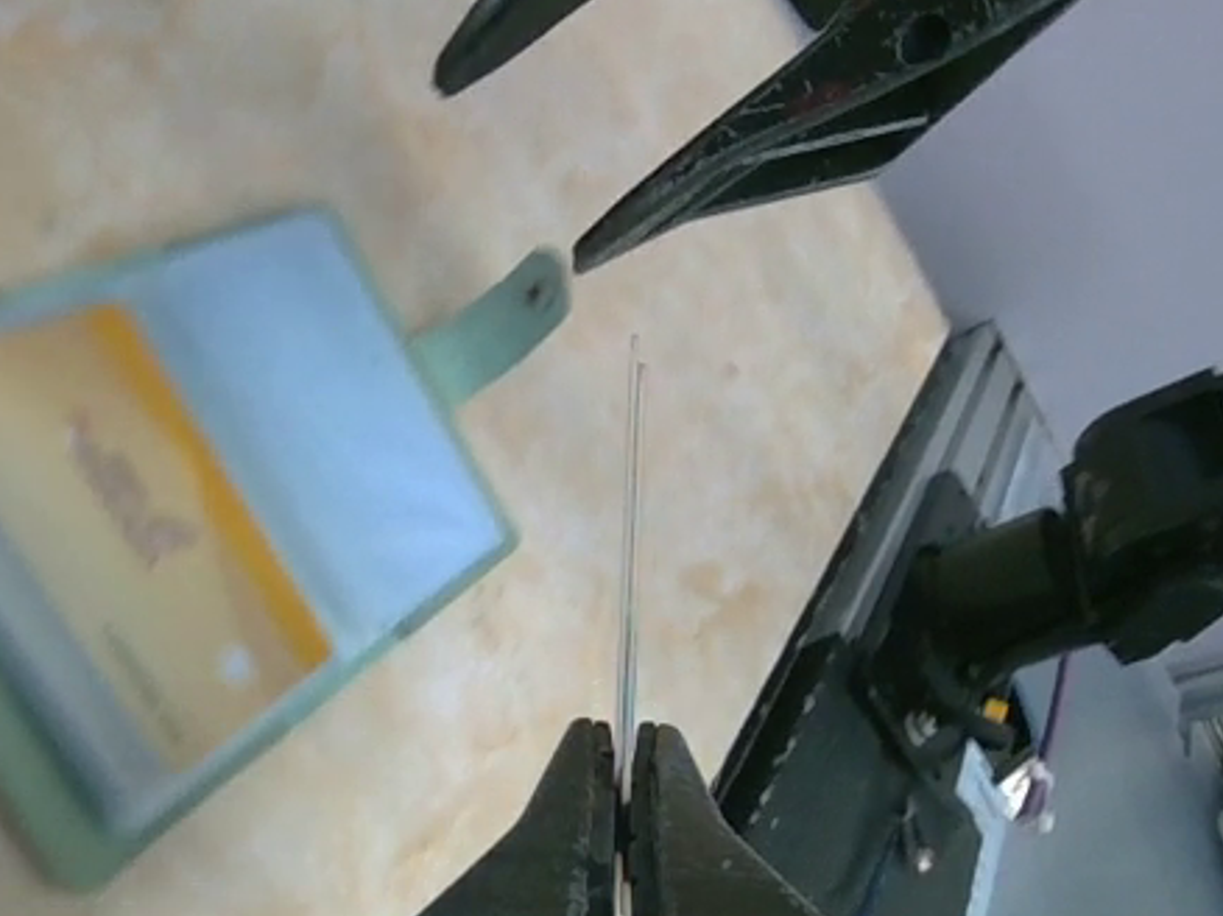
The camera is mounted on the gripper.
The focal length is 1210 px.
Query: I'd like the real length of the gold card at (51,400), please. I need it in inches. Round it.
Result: close to 3 in
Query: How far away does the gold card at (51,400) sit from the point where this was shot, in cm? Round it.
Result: It's roughly 23 cm from the lens.
